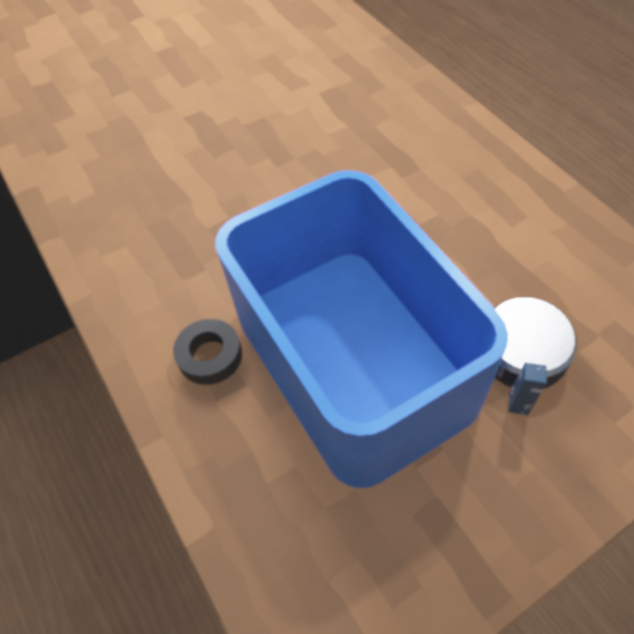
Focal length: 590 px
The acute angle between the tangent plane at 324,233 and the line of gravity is 0°.
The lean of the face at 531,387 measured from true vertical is 1°.
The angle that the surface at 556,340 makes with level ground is 0°.
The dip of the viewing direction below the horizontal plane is 57°.
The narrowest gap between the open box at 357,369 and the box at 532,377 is 1 inch.
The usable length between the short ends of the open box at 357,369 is 8 inches.
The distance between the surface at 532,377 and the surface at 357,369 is 6 inches.
